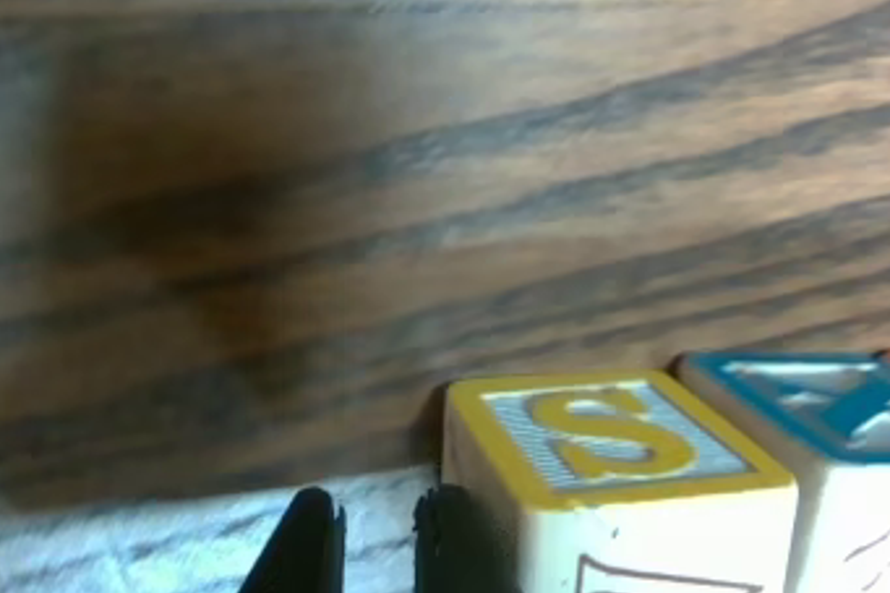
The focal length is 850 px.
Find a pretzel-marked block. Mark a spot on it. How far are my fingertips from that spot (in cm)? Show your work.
Where the fingertips would meet: at (359, 534), depth: about 9.5 cm
Pretzel-marked block: at (635, 495), depth: about 8.1 cm
Ahead = object depth - fingertip depth = 8.1 - 9.5 = -1.4 cm
Right of the fingertips: about 2.7 cm
Down from the fingertips: about -0.9 cm
Distance = sqrt(ahead^2 + right^2 + down^2) = sqrt((-1.4)^2 + 2.7^2 + (-0.9)^2) = 3.2 cm
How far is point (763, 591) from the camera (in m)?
0.084
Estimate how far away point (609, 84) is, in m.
0.100
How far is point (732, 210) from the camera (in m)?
0.107
